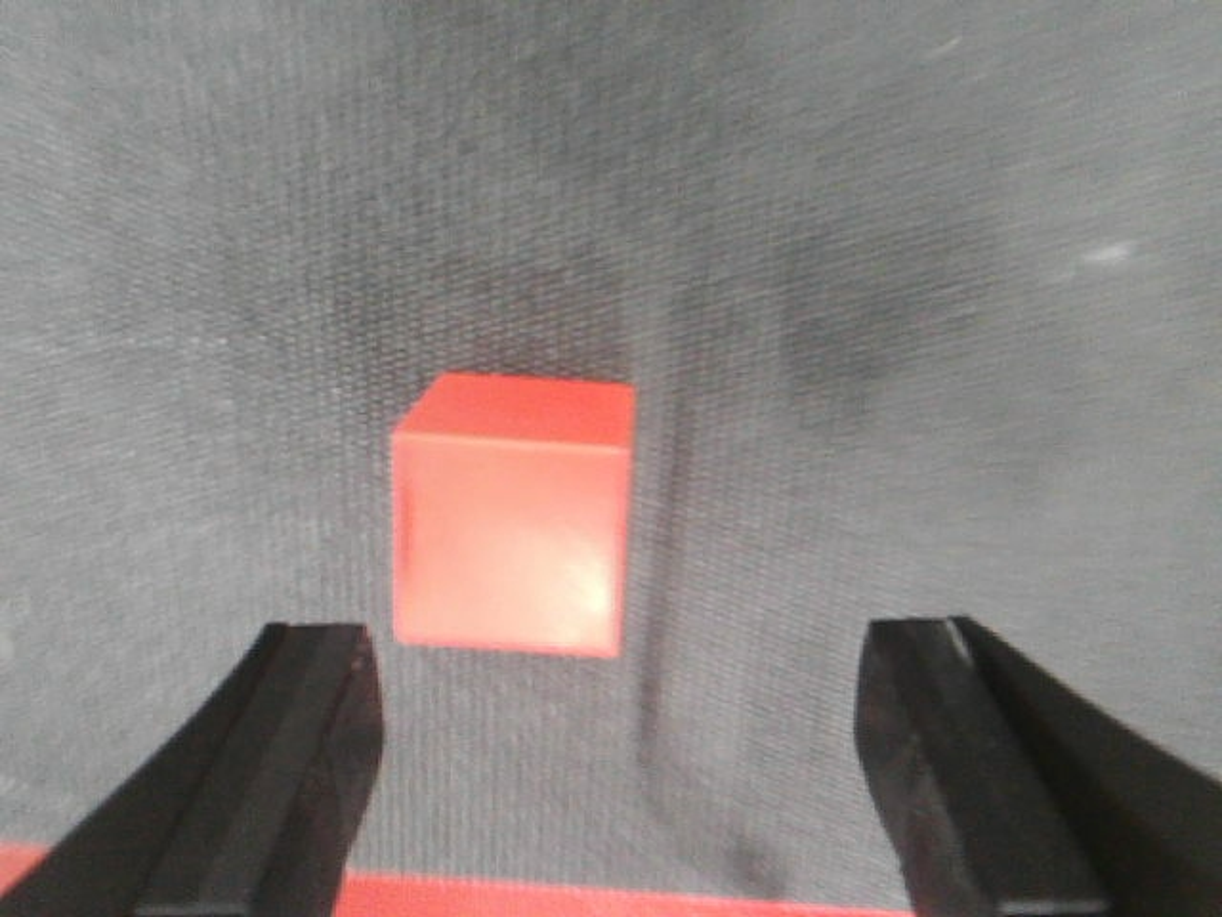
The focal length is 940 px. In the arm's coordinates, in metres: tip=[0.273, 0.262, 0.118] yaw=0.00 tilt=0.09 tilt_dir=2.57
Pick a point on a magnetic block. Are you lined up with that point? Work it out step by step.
Magnetic block: pixel (510, 467)
Going straight down, the gripper lands at: (617, 611)
Gap right in the picture ~ -0.015 m
Gap up in the picture ~ 0.020 m
Picture right, in the arm's axes = (cos(yaw), sin(yaw)) = (cos(0.00), sin(0.00)) = (1.000, 0.000)
Picture up, in the arm's axes = (-sin(yaw), cos(yaw)) = (0.000, 1.000)
Move = gap right * picture right + gap up * picture up = -0.015 * (1.000, 0.000) + 0.020 * (0.000, 1.000) = (-0.015, 0.020) m
Target = tip + move = (0.273, 0.262) + (-0.015, 0.020) = (0.258, 0.282) m
Distance to move = sqrt((-0.015)**2 + 0.020**2) = 0.025 m
Lined up (within 0.02 m)? 0.025 >= 0.02, so no
